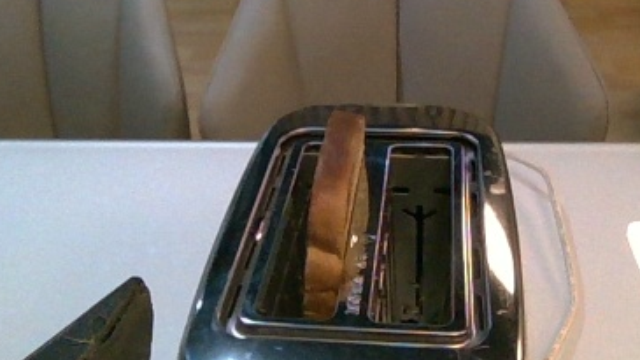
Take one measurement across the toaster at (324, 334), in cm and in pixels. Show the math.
Real span ≈ 14.8 cm
Endpoints: (184, 334), (523, 334)
Span in pixels = 523 − 184 = 339 px
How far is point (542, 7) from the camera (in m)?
0.879
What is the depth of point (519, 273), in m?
0.339
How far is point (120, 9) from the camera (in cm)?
92.5
